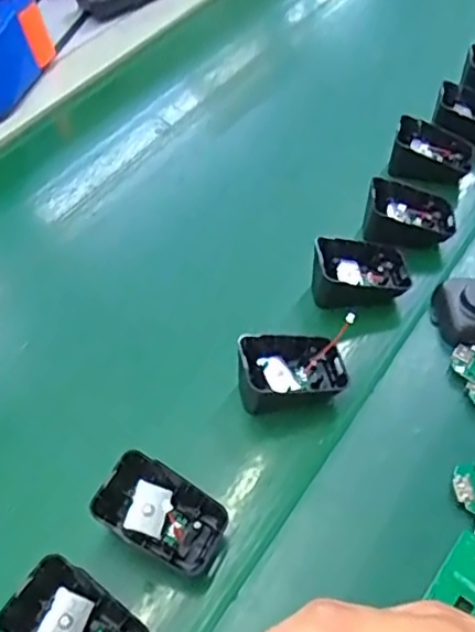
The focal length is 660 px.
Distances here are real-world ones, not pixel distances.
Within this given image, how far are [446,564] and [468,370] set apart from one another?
126mm

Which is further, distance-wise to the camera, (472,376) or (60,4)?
(60,4)

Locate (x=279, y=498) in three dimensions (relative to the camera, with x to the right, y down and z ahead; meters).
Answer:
(0.025, 0.108, 0.394)

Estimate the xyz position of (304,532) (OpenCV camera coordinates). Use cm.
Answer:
(3.8, 12.3, 38.0)

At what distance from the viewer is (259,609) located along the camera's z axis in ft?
1.15

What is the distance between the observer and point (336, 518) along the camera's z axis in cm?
38.5

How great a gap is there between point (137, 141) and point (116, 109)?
6.58 inches

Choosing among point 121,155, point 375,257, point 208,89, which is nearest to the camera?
point 375,257

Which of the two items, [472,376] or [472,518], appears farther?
[472,376]

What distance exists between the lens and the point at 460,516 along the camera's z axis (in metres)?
0.38

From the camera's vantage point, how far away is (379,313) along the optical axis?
48.6 centimetres

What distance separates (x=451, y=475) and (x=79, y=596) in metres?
0.22

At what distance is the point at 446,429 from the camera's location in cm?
41.2

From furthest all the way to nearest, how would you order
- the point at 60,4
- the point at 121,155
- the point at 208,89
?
the point at 60,4 → the point at 208,89 → the point at 121,155

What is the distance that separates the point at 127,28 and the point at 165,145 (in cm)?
21.3

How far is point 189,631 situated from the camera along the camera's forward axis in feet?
1.16

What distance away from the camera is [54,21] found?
2.461 feet

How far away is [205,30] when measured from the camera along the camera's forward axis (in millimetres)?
785

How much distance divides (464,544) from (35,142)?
547mm

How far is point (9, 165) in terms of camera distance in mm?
640

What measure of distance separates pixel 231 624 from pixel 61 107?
1.809 feet

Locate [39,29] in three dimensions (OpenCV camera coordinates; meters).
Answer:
(-0.194, -0.281, 0.643)
